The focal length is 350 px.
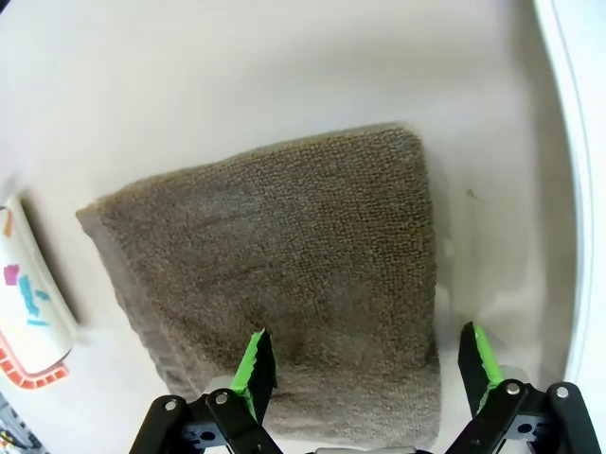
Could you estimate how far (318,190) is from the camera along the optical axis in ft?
0.40

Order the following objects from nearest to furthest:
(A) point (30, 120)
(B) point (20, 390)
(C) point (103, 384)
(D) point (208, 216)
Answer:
1. (D) point (208, 216)
2. (A) point (30, 120)
3. (C) point (103, 384)
4. (B) point (20, 390)

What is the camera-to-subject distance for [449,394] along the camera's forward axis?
0.15 meters

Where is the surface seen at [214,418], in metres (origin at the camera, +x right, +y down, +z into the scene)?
(-0.022, 0.048, 0.082)

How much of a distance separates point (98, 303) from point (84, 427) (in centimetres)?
23.3

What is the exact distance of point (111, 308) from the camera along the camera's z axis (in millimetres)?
191

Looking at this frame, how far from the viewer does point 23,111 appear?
0.16 m

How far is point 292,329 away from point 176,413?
0.07 m

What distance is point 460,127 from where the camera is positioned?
0.11 m

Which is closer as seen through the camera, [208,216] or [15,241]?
[208,216]

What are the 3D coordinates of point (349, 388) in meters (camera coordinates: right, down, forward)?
(0.023, 0.068, 0.145)

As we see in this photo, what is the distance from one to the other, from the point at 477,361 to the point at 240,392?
79 mm

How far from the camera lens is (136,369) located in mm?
208

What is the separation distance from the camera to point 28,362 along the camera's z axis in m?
0.16

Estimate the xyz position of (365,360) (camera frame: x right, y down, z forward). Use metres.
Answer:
(0.029, 0.053, 0.140)

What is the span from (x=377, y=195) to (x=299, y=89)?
0.155 feet

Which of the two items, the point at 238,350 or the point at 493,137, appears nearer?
the point at 493,137

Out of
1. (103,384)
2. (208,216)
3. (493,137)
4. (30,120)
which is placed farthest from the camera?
(103,384)

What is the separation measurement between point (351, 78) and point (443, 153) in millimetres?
42

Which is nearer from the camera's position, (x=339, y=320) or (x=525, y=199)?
(x=525, y=199)

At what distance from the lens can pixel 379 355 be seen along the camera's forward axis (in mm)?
138

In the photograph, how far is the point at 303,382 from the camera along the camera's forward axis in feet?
0.49

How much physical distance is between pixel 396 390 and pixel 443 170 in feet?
0.32
